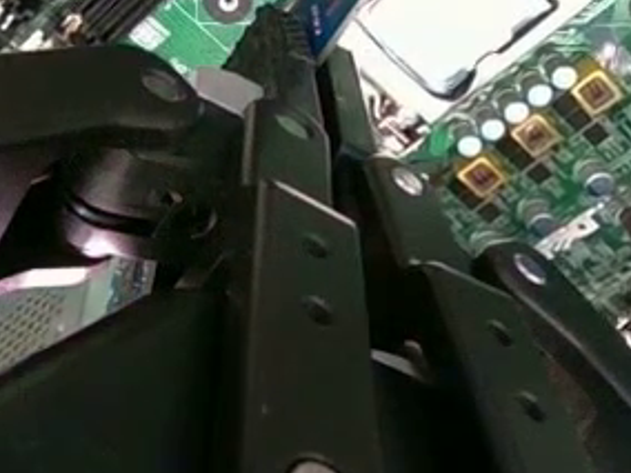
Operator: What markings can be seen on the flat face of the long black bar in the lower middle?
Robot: It has two small round holes or recesses, one above the other.
Operator: Depth reading at the point @ (469, 5)? (in meters) Tell me briefly.
Robot: 0.214 metres.
Operator: Does the camera see the point at (434, 176) at a greater distance than the point at (254, 54)? Return a boolean.
Robot: True
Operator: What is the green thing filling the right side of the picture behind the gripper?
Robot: It is a green circuit board covered with small electronic components.
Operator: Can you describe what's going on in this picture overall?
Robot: A black mechanical gripper fills much of the view, seen up close from its own camera. Behind it are green circuit boards with various electronic parts, and something blue is visible near the gripper's tips at the top.
